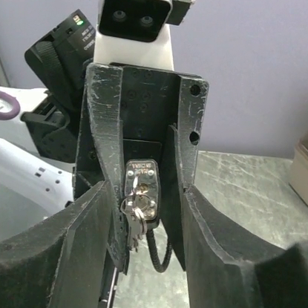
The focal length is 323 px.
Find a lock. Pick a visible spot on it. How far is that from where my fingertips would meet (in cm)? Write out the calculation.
Where the fingertips would meet: pixel (144, 189), depth: about 14.9 cm
Lock: pixel (142, 188), depth: about 16.6 cm
Ahead = object depth - fingertip depth = 16.6 - 14.9 = 1.7 cm
Right of the fingertips: about -0.2 cm
Down from the fingertips: about 0.1 cm
Total distance = sqrt(ahead^2 + right^2 + down^2) = sqrt(1.7^2 + (-0.2)^2 + 0.1^2) = 1.7 cm
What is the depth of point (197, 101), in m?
0.22
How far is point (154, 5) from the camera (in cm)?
19.4
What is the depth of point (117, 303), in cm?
51.3
